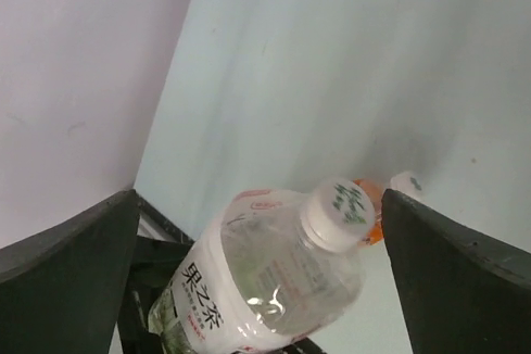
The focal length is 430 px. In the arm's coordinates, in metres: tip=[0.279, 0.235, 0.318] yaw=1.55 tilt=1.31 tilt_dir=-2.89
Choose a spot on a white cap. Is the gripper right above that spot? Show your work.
White cap: pixel (338, 214)
Going straight down, the gripper lands at: (360, 220)
Gap right in the image: about -0.006 m
Gap up in the image: about 0.002 m
Image right, in the arm's axes = (cos(yaw), sin(yaw)) = (cos(1.55), sin(1.55)) = (0.021, 1.000)
Image up, in the arm's axes = (-sin(yaw), cos(yaw)) = (-1.000, 0.021)
Move = gap right * image right + gap up * image up = -0.006 * (0.021, 1.000) + 0.002 * (-1.000, 0.021) = (-0.002, -0.006) m
Target = tip + move = (0.279, 0.235) + (-0.002, -0.006) = (0.277, 0.229) m
Distance to move = sqrt((-0.002)^2 + (-0.006)^2) = 0.006 m
Lined up (within 0.02 m)? 0.006 < 0.02, so yes
